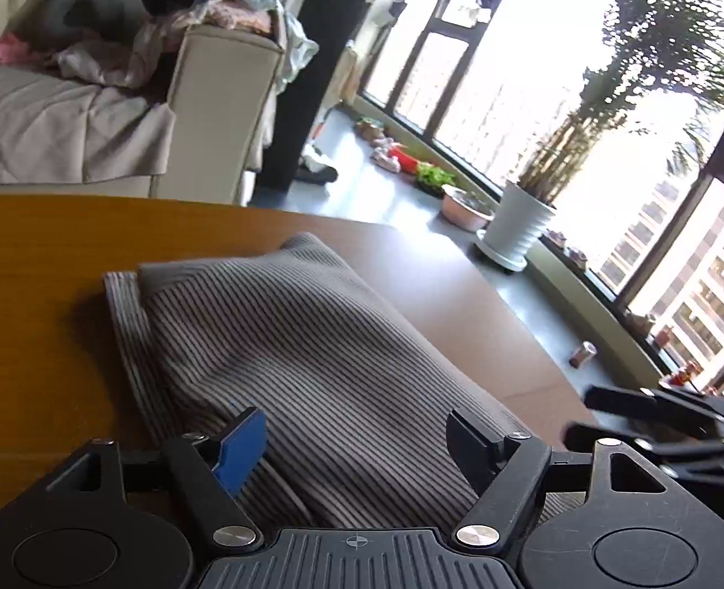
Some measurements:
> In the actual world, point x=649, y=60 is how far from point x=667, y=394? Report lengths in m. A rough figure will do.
~2.08 m
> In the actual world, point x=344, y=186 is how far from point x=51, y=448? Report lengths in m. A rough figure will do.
~2.11 m
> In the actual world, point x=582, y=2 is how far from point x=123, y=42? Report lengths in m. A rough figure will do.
~2.51 m
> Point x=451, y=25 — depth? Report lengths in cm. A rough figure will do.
Approximately 287 cm.
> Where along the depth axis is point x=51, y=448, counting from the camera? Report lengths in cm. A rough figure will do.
Close to 16 cm.
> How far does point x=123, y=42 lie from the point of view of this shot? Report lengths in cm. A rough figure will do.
Roughly 97 cm.
